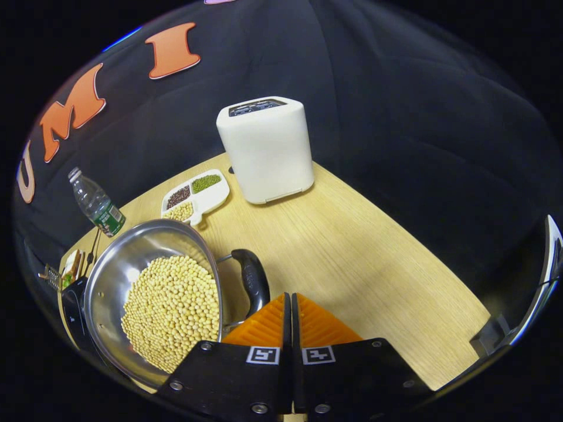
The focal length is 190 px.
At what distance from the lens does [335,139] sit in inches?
26.21

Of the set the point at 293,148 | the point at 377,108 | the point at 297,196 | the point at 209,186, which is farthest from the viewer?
the point at 377,108

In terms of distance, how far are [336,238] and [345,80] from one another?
0.590 metres

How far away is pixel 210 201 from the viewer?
0.308 m

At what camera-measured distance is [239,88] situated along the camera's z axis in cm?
46.2

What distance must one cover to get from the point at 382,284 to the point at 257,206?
0.214 metres

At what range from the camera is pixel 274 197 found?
273mm

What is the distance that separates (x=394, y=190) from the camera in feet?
1.839

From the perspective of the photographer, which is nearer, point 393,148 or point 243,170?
point 243,170

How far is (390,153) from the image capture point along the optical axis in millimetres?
502

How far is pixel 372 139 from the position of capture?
0.527 metres

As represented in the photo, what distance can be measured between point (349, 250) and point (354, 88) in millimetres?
577

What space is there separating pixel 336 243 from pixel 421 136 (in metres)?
0.465

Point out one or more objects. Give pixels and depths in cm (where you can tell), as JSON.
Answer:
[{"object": "steel pot", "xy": [111, 275]}, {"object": "water bottle", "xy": [97, 205]}, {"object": "wooden table", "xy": [358, 258], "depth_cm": 18.7}, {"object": "white toaster", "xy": [270, 149], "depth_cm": 22.3}]

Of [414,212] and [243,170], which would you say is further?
[414,212]

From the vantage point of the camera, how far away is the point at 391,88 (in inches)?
13.84

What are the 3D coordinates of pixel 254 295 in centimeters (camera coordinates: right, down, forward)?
(-2.0, 6.9, 12.3)

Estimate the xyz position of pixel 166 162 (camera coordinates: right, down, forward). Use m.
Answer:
(-0.364, -0.178, 0.497)
